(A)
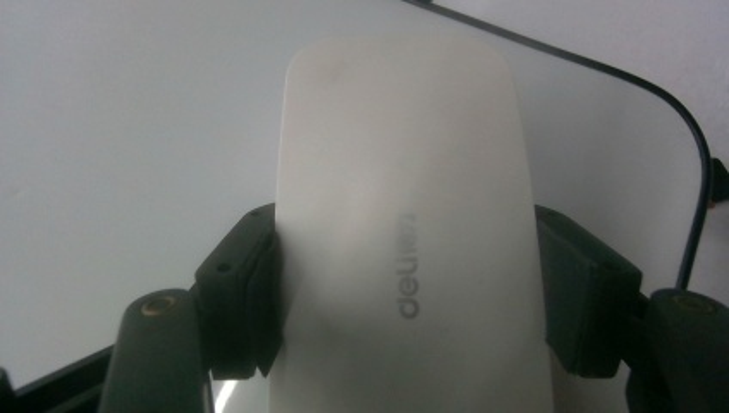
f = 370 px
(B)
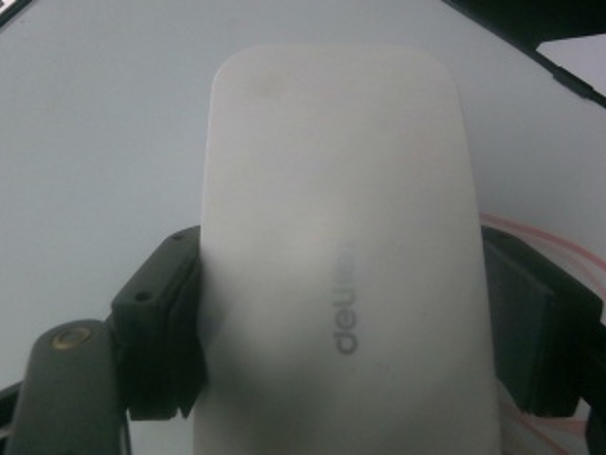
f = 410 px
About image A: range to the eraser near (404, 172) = 90 mm
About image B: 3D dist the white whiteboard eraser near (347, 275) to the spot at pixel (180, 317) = 34 mm
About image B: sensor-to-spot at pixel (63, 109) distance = 128 mm
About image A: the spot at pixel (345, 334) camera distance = 82 mm
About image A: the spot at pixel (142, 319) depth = 63 mm
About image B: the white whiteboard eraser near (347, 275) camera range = 85 mm
